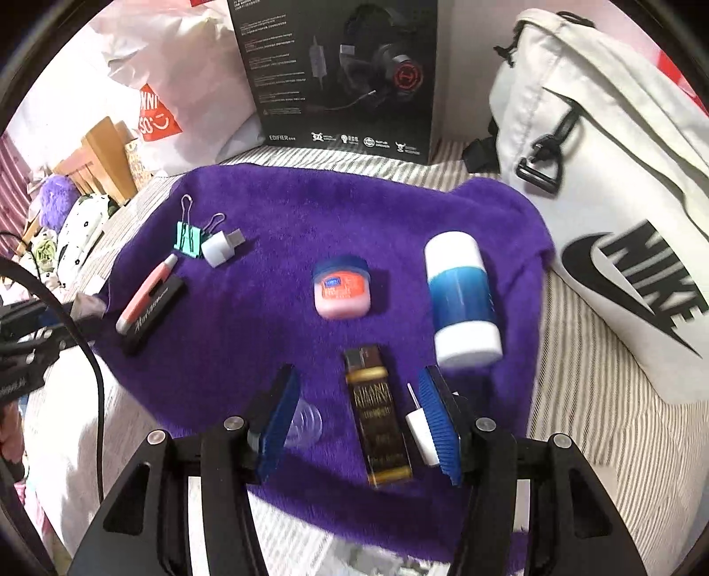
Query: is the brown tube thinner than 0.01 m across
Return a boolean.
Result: false
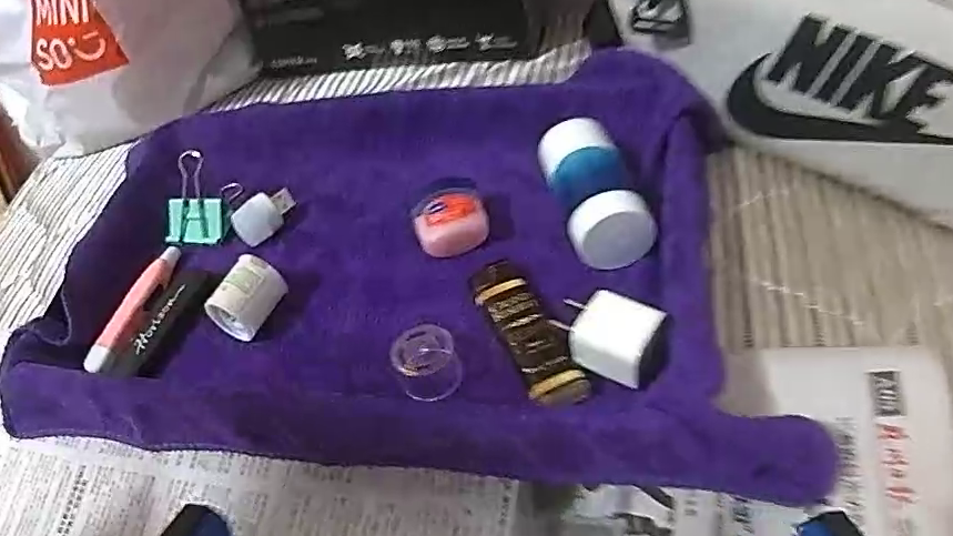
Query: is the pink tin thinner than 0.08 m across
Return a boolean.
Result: true
